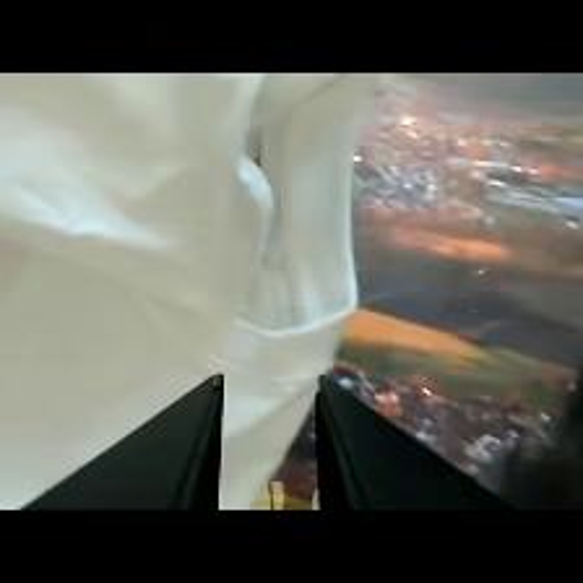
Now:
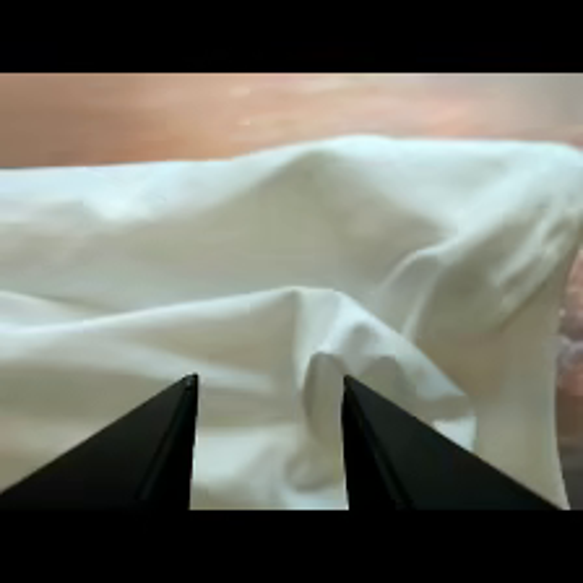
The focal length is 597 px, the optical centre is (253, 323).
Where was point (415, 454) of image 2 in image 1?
on the gripper
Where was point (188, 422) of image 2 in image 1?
on the gripper
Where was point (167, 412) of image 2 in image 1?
on the gripper
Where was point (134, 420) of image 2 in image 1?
on the gripper
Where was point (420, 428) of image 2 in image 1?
on the gripper
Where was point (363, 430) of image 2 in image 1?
on the gripper
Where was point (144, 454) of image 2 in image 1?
on the gripper
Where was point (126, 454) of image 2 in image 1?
on the gripper
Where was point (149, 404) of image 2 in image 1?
on the gripper
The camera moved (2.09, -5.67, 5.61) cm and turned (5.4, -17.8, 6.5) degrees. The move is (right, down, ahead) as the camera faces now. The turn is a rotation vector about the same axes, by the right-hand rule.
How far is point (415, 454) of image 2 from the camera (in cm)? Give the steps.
Match in image 1: it moves with the camera, so can't triangulate
Estimated depth: about 11.7 cm
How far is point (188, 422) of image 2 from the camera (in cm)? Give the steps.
Match in image 1: it moves with the camera, so can't triangulate
Estimated depth: about 15.1 cm
